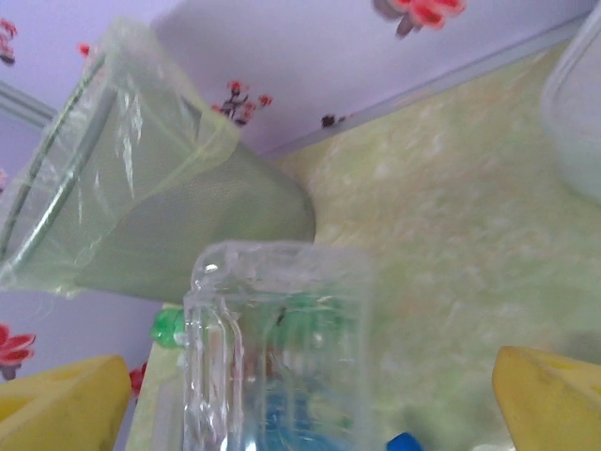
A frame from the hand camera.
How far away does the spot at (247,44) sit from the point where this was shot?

45.6 centimetres

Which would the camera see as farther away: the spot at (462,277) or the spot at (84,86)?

the spot at (84,86)

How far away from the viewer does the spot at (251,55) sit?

47.1 centimetres

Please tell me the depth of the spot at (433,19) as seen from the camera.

39.0 centimetres

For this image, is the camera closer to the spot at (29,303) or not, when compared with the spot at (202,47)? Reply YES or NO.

NO

